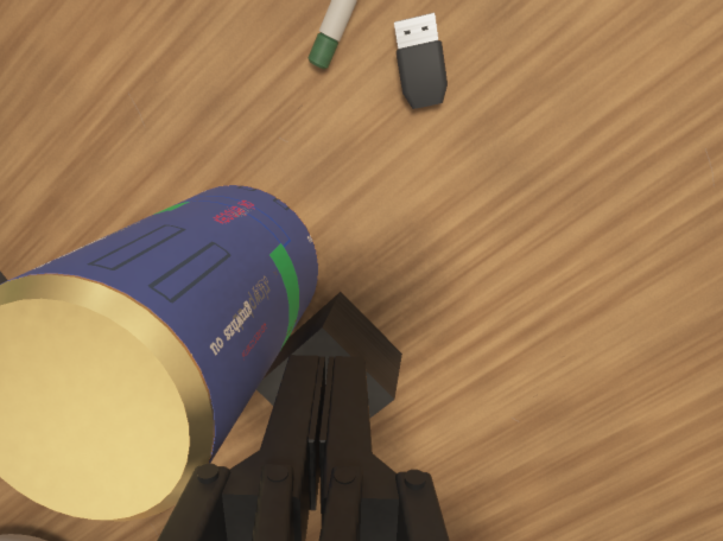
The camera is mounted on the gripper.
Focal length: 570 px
In the photo, the plug is found to the right of the gripper.
Between the cube at (341, 338) and the can, the closer to the fingers is the cube.
The side of the gripper that the surface at (531, 10) is on is the right.
